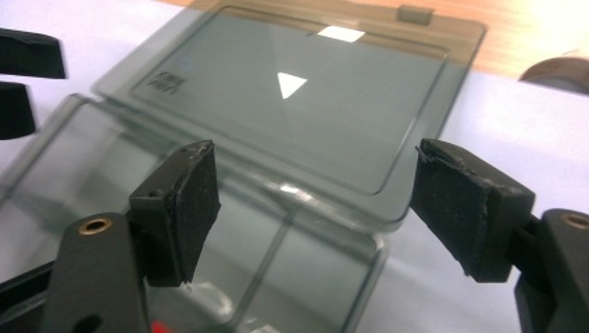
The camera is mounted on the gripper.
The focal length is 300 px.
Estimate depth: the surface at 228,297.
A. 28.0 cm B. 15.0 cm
B.

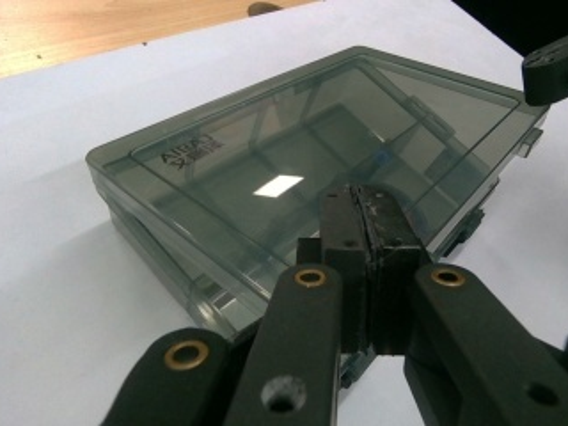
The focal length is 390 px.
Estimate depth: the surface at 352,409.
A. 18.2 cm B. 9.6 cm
A.

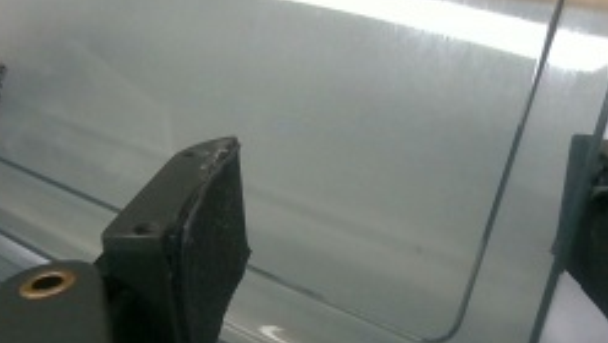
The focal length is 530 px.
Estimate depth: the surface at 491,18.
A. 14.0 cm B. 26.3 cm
A.

